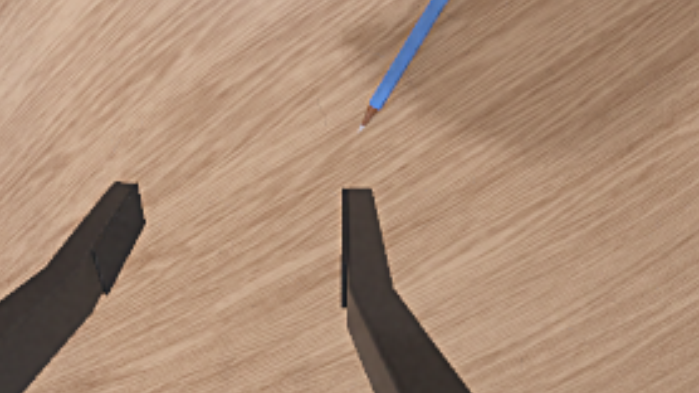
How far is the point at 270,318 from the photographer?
0.34 metres

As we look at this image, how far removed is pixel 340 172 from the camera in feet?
0.94

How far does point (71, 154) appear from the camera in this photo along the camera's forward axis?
0.29m

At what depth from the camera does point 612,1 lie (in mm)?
231

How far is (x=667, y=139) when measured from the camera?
26.9 cm

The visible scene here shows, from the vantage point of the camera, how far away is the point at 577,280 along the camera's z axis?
32.2cm

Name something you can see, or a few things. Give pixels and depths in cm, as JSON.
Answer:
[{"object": "pencil", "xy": [423, 26], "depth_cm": 23.7}]

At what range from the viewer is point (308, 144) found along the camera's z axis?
0.28 meters

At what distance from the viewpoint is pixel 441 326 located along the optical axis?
0.34 meters
